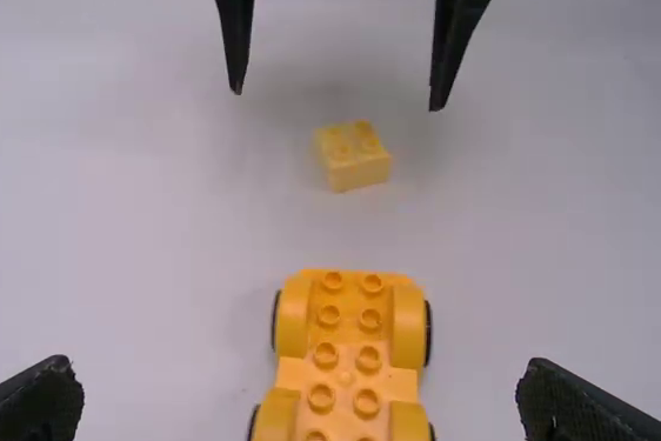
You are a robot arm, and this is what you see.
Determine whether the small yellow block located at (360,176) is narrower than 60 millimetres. Yes
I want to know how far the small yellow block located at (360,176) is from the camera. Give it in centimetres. 25.1 centimetres
